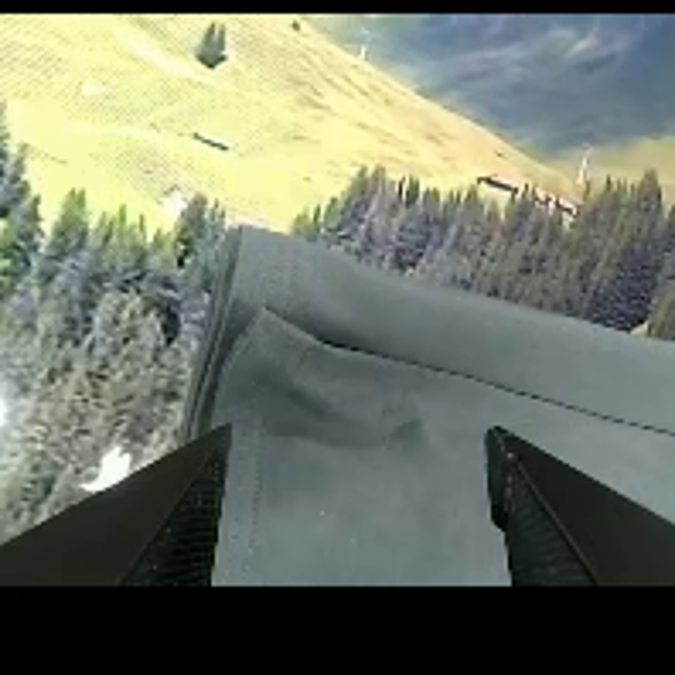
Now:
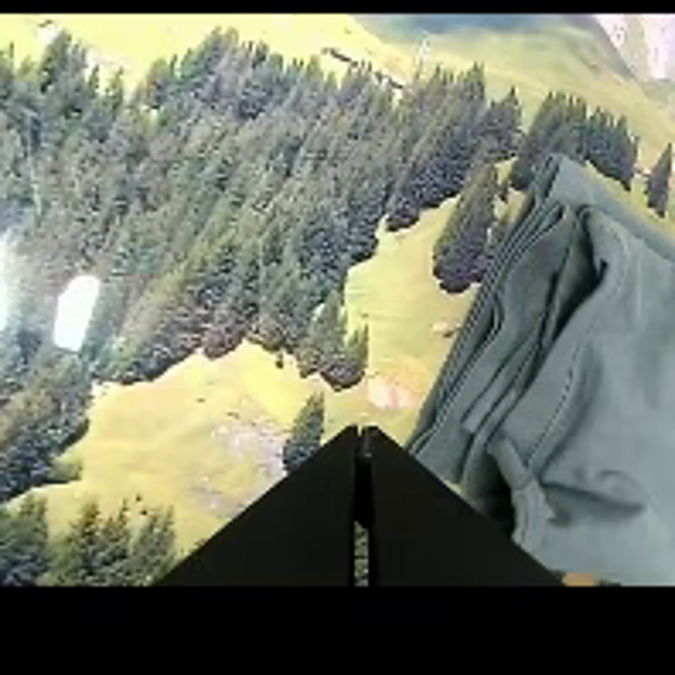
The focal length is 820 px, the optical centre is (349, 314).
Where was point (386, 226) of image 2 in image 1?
out of view
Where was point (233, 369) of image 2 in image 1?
out of view
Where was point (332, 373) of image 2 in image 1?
out of view
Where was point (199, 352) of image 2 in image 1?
out of view
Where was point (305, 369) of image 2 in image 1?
out of view
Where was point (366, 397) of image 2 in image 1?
out of view
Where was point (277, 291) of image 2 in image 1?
out of view
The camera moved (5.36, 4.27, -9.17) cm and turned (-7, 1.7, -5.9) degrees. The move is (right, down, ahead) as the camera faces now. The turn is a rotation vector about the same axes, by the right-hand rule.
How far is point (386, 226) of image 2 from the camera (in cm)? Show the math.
Match in image 1: out of view, so can't triangulate
Estimated depth ~ 21.5 cm
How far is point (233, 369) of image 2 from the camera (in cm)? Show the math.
Match in image 1: out of view, so can't triangulate
Estimated depth ~ 19.5 cm
